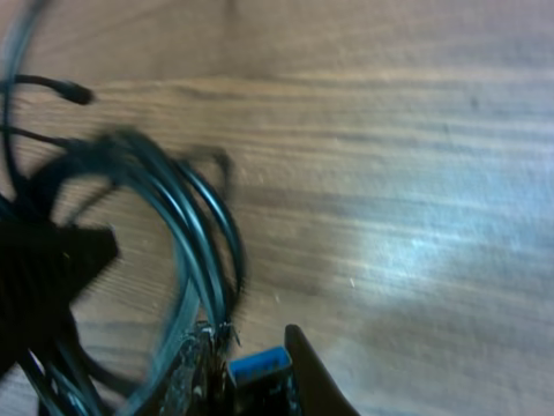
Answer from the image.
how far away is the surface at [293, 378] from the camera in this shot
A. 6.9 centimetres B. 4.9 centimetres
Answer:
A
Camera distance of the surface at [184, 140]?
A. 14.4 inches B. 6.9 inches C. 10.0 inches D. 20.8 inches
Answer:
C
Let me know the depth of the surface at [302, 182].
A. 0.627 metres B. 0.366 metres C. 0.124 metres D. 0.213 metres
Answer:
D
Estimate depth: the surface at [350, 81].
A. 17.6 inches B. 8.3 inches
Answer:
B
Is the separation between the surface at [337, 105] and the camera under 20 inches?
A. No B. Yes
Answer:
B
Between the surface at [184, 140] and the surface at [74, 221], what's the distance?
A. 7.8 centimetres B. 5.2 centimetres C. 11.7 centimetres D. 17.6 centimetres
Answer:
C
